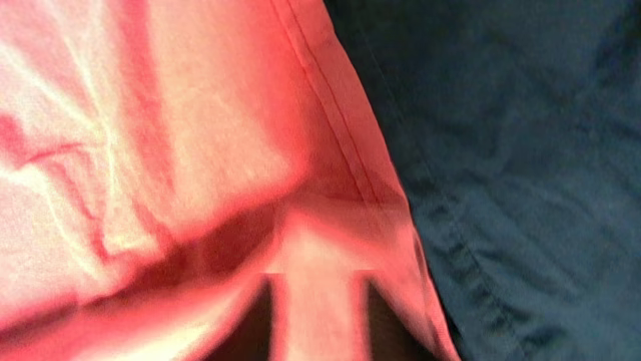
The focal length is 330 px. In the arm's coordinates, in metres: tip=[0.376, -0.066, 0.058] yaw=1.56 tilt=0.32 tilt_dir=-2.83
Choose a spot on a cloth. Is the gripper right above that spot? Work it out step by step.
Cloth: at (502, 78)
Where the gripper would land: (329, 243)
Gap right in the image: about 0.068 m
Gap up in the image: about 0.071 m
Image right, in the arm's axes = (cos(yaw), sin(yaw)) = (cos(1.56), sin(1.56)) = (0.011, 1.000)
Image up, in the arm's axes = (-sin(yaw), cos(yaw)) = (-1.000, 0.011)
Move = gap right * image right + gap up * image up = 0.068 * (0.011, 1.000) + 0.071 * (-1.000, 0.011) = (-0.070, 0.069) m
Goal = tip + move = (0.376, -0.066) + (-0.070, 0.069) = (0.306, 0.003) m
Length of the move = sqrt((-0.070)^2 + 0.069^2) = 0.098 m
Lined up (within 0.02 m)? 0.098 >= 0.02, so no
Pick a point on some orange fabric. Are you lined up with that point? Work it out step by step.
Orange fabric: at (198, 182)
Where the gripper would land: (329, 243)
Gap right in the image: about -0.067 m
Gap up in the image: about 0.024 m
Image right, in the arm's axes = (cos(yaw), sin(yaw)) = (cos(1.56), sin(1.56)) = (0.011, 1.000)
Image up, in the arm's axes = (-sin(yaw), cos(yaw)) = (-1.000, 0.011)
Move = gap right * image right + gap up * image up = -0.067 * (0.011, 1.000) + 0.024 * (-1.000, 0.011) = (-0.025, -0.067) m
Goal = tip + move = (0.376, -0.066) + (-0.025, -0.067) = (0.351, -0.133) m
Length of the move = sqrt((-0.025)^2 + (-0.067)^2) = 0.072 m
Lined up (within 0.02 m)? 0.072 >= 0.02, so no
